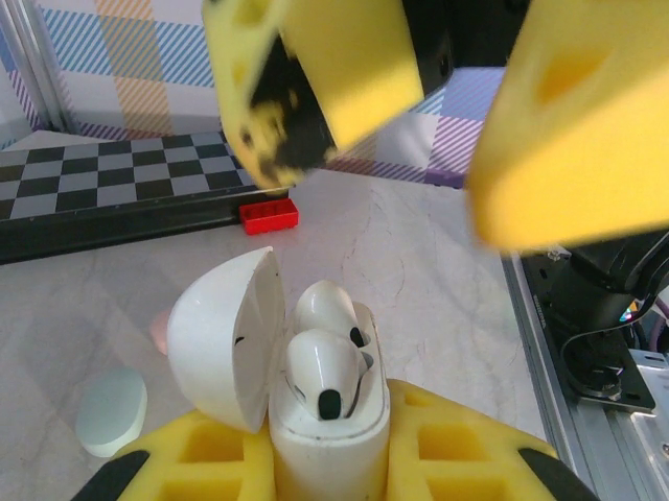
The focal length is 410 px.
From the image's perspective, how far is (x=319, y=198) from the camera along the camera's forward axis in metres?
0.555

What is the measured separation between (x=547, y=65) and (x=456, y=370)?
13.75 inches

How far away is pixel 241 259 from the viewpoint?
0.079m

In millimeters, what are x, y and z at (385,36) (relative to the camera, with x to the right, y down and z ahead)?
(12, -46, 88)

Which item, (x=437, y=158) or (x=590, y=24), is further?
(x=437, y=158)

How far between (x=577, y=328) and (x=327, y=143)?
38.8cm

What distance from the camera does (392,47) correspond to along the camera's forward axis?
0.091 metres

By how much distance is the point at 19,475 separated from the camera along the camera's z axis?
26.7cm

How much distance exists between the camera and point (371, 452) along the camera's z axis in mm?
60

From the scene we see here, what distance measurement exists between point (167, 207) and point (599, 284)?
1.409 ft

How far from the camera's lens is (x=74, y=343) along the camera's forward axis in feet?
1.142

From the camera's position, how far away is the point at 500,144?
0.135 ft

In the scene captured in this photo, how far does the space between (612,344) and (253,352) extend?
41.7 cm

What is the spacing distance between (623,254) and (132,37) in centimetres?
69.1

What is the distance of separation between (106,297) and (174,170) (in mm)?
184

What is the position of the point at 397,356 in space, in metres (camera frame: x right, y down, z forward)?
(0.061, 0.092, 0.362)

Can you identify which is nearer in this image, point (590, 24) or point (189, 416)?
point (590, 24)

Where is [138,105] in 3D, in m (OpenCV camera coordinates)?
(-0.320, -0.246, 0.686)

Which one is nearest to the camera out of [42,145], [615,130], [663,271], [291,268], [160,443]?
[615,130]

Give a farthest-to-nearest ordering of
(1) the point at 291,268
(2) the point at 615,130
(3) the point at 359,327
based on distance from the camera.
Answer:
(1) the point at 291,268 > (3) the point at 359,327 > (2) the point at 615,130

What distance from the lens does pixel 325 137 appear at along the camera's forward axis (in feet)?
0.264

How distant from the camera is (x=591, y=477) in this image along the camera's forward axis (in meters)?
0.291

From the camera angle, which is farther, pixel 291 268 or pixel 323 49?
pixel 291 268
